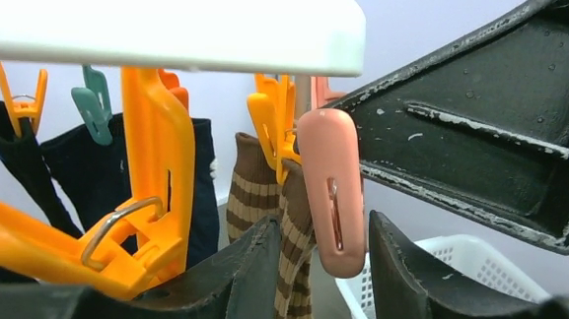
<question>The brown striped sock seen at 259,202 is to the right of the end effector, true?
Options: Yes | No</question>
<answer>No</answer>
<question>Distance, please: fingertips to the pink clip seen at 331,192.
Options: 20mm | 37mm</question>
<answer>37mm</answer>
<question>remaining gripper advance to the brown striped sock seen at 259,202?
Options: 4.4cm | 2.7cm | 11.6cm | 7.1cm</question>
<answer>4.4cm</answer>
